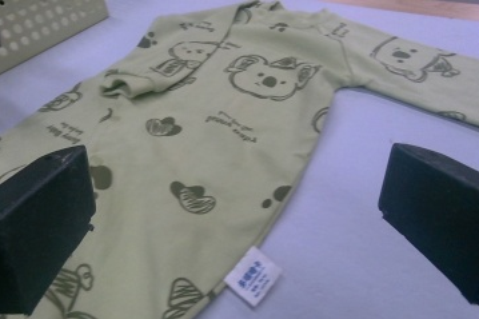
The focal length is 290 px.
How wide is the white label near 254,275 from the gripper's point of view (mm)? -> Around 21 mm across.
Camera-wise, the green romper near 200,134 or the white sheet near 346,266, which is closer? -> The white sheet is nearer the lens.
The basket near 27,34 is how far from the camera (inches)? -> Roughly 14.3 in from the viewpoint.
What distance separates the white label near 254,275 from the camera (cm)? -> 15.7 cm or so.
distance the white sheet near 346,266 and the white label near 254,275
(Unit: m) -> It comes to 0.050 m.
